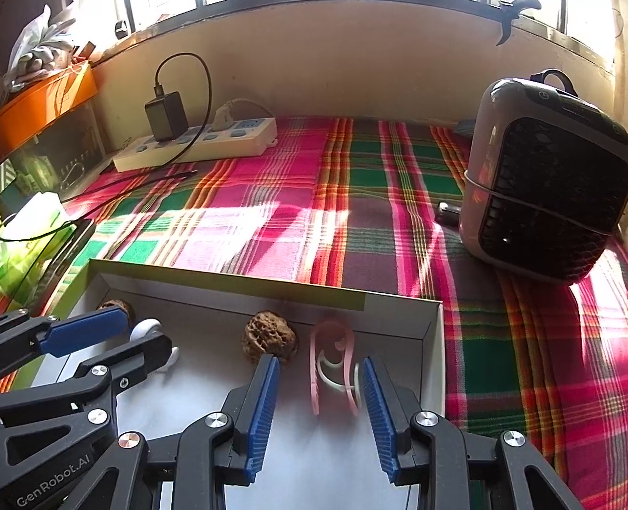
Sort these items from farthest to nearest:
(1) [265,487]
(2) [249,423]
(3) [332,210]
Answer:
(3) [332,210], (1) [265,487], (2) [249,423]

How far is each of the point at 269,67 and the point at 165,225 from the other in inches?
11.45

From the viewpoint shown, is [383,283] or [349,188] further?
[349,188]

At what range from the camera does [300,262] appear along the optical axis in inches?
8.04

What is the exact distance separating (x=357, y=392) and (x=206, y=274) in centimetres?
9.9

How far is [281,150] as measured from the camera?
34.5 cm

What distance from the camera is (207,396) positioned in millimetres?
138

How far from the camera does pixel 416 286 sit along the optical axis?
183 millimetres

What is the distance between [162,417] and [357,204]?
212 millimetres

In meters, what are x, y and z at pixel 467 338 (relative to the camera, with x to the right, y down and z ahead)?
(0.090, 0.047, 0.152)

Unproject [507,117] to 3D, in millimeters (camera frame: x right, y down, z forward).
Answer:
(103, -78, 124)

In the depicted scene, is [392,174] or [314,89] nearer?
[392,174]

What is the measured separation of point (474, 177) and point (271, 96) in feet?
1.167

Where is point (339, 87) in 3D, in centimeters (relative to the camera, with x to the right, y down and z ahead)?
(3.6, -24.9, 38.8)

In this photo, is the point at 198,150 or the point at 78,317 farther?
the point at 198,150

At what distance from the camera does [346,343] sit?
5.36 inches

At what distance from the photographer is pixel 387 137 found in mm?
362

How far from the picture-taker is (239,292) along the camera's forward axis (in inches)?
6.22

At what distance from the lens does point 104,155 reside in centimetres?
45.9

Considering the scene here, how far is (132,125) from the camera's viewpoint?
449 mm

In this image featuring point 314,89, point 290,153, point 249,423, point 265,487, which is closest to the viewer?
point 249,423

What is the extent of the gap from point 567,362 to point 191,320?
246mm

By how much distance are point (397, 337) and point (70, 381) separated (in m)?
0.158
